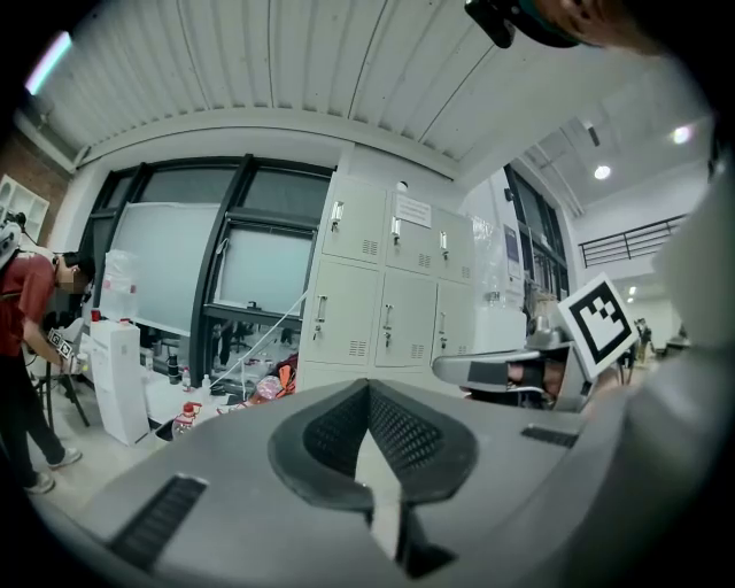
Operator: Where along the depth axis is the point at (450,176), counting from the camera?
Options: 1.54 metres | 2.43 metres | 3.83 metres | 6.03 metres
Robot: 1.54 metres
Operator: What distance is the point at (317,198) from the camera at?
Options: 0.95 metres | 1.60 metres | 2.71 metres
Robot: 1.60 metres
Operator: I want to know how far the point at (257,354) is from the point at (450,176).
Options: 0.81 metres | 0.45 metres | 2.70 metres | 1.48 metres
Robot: 2.70 metres
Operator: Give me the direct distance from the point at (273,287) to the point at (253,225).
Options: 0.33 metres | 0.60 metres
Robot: 0.60 metres
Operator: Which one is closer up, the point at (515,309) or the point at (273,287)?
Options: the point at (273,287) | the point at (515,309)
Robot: the point at (273,287)
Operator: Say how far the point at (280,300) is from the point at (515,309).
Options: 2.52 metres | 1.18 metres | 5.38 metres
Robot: 2.52 metres
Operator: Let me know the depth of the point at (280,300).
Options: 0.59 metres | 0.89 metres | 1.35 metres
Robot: 1.35 metres
